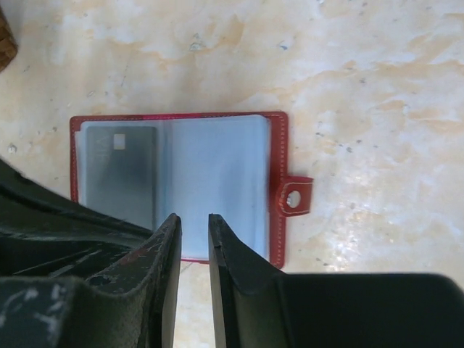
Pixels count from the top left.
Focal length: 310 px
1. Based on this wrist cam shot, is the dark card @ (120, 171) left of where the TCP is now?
Yes.
